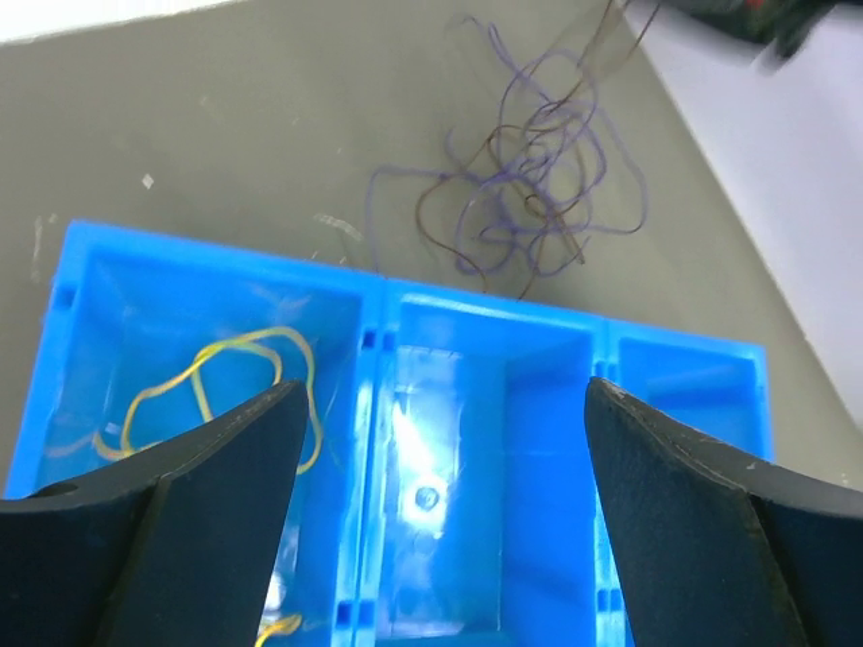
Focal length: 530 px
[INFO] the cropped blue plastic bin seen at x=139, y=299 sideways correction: Left by 18.0 centimeters
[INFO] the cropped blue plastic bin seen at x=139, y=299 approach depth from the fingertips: 12.9 centimeters
